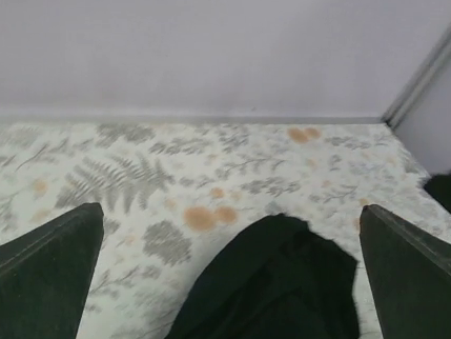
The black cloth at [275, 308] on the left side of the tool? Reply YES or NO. NO.
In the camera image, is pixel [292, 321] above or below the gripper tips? Below.
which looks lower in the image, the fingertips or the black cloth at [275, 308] The black cloth at [275, 308].
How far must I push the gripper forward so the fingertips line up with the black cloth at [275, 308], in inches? 2.9 inches.
